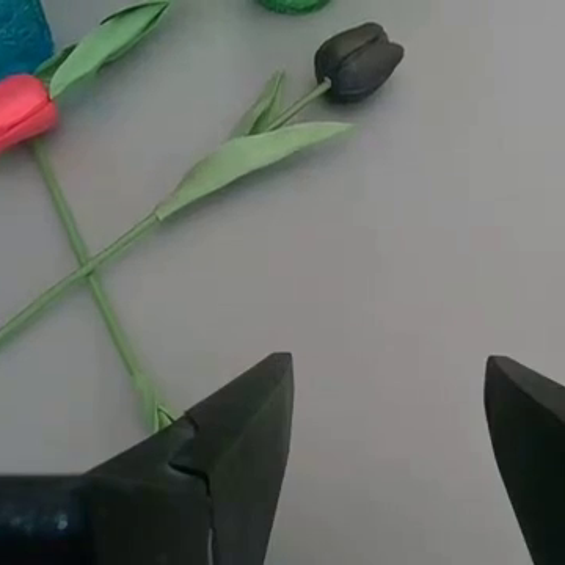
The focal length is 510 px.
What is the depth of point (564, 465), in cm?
7.5
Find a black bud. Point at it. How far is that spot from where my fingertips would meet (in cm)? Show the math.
Where the fingertips would meet: at (395, 371), depth: about 10.9 cm
Black bud: at (360, 61), depth: about 25.5 cm
Ahead = object depth - fingertip depth = 25.5 - 10.9 = 14.6 cm
Right of the fingertips: about -0.4 cm
Down from the fingertips: about -13.1 cm
Straight-line distance = sqrt(ahead^2 + right^2 + down^2) = sqrt(14.6^2 + (-0.4)^2 + (-13.1)^2) = 19.6 cm
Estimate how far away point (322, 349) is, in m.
0.220
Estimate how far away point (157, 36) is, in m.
0.293
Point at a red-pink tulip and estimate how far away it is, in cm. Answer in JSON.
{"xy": [3, 113], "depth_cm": 23.2}
